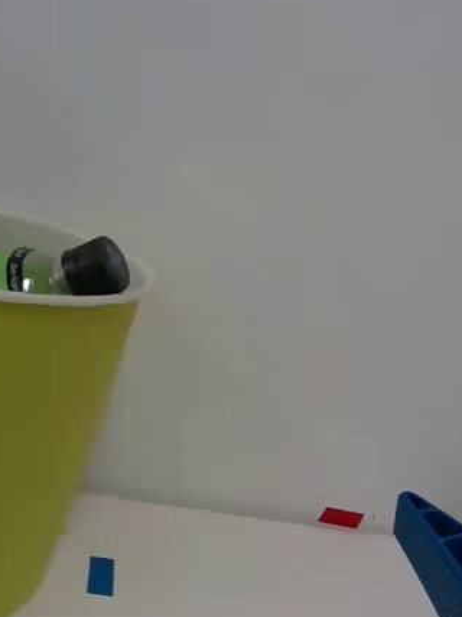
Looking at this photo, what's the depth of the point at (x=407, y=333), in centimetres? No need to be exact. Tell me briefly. The z-distance from the camera to the point at (x=407, y=333) is 51 cm.
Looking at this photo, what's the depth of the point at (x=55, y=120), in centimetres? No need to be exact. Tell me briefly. The z-distance from the camera to the point at (x=55, y=120) is 39 cm.
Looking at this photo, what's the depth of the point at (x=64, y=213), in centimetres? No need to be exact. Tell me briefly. The z-distance from the camera to the point at (x=64, y=213) is 41 cm.
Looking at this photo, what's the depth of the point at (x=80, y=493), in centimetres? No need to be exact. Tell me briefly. The z-distance from the camera to the point at (x=80, y=493) is 49 cm.
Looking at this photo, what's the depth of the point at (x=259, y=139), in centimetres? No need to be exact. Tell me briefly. The z-distance from the camera to the point at (x=259, y=139) is 42 cm.
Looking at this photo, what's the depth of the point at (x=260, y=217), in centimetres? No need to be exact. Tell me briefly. The z-distance from the camera to the point at (x=260, y=217) is 44 cm.
